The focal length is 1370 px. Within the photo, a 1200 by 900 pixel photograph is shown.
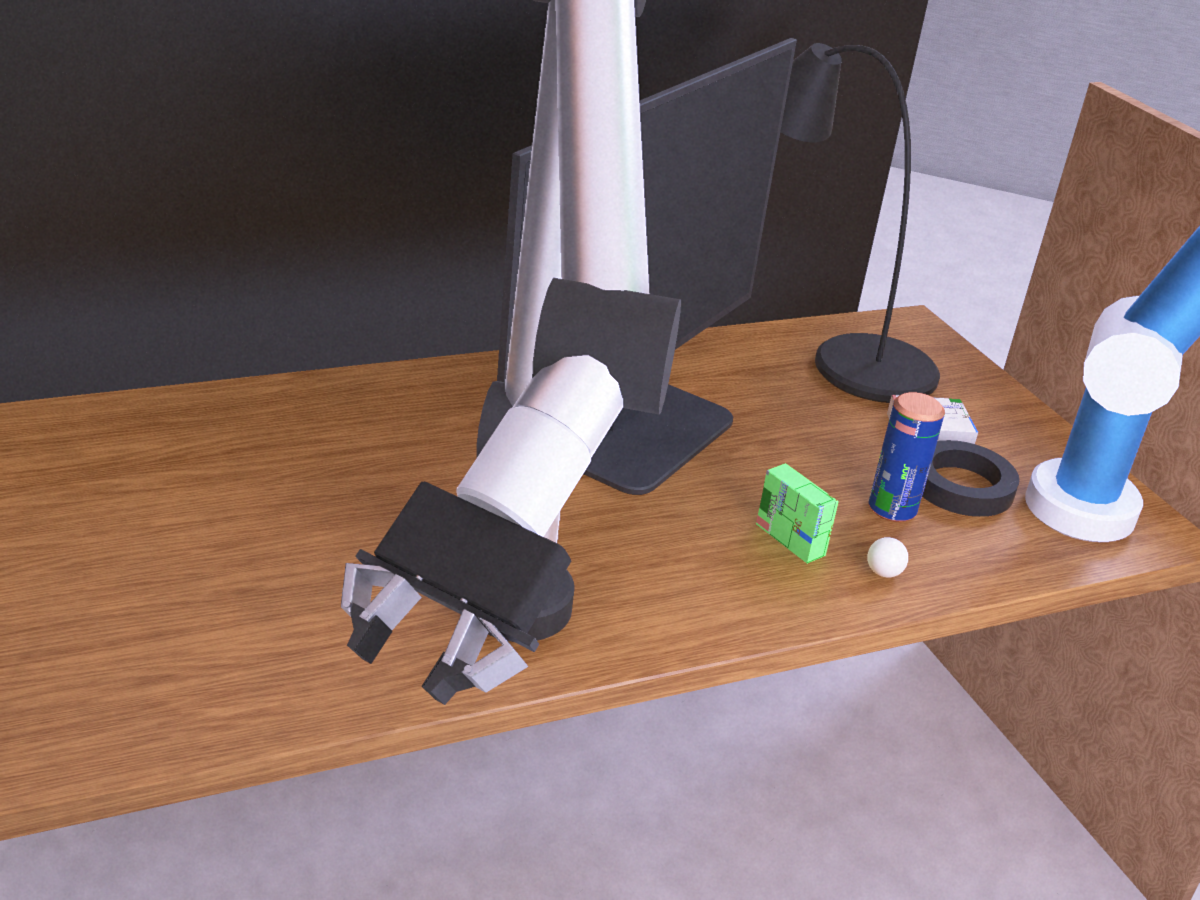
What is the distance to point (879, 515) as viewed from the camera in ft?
4.77

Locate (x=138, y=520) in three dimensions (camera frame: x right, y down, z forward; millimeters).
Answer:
(-448, 68, 1325)

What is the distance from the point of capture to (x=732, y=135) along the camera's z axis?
147.8cm

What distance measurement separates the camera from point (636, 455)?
4.901 ft

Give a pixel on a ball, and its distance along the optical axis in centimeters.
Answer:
(887, 557), 134.5 centimeters

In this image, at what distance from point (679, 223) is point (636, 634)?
1.497ft

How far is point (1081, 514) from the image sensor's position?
4.736 feet

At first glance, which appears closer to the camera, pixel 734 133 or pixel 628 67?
pixel 628 67

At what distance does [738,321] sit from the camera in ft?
6.60

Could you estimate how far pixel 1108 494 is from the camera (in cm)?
145.3

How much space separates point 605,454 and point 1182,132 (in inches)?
33.24

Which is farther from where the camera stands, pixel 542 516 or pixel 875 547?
pixel 875 547

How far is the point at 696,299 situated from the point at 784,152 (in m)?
0.42

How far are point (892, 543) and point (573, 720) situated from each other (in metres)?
0.89

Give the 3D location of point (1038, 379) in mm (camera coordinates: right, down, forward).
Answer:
(641, -103, 1995)

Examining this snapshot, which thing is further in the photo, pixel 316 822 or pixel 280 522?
pixel 316 822

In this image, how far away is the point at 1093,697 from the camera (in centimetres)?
197.4

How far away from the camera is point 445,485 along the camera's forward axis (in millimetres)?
1427
